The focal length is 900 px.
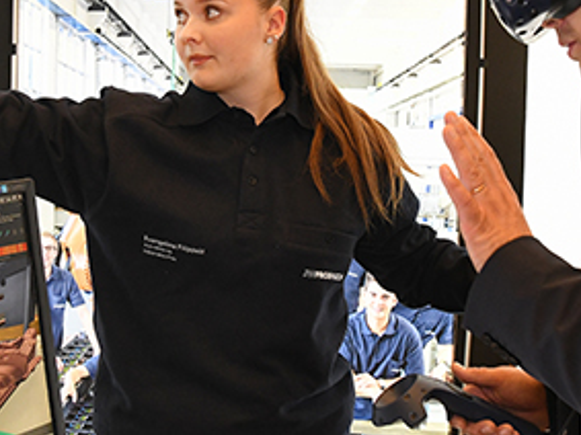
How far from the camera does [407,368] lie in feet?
10.3

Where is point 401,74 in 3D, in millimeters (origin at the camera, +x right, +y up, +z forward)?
(378, 491, 3110)

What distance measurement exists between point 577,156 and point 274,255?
1.45 meters

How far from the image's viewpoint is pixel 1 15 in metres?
2.79

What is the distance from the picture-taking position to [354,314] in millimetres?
3155

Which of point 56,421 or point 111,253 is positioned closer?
point 56,421

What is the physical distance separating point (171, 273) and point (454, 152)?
635 mm

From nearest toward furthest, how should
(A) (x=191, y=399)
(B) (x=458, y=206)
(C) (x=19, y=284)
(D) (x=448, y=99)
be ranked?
(B) (x=458, y=206) < (C) (x=19, y=284) < (A) (x=191, y=399) < (D) (x=448, y=99)

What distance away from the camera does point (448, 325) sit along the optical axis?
320cm

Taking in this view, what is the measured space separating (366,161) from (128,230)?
0.43 metres

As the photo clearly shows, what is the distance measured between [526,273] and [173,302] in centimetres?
70

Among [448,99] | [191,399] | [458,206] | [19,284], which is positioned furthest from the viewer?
[448,99]

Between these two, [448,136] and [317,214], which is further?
[317,214]

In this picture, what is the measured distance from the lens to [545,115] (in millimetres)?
2684

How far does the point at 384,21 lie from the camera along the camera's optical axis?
2655mm

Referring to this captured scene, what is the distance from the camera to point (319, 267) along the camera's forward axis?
5.10 feet

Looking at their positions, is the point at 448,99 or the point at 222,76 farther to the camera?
the point at 448,99

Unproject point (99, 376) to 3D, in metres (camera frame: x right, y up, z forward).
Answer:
(-0.34, -0.28, 1.62)

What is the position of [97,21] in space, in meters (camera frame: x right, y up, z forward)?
(-0.65, 0.66, 2.96)

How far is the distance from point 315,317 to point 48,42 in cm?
182

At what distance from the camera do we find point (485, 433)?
1.28 metres

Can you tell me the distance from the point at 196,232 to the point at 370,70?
55.3 inches

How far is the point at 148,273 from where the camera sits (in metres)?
1.52
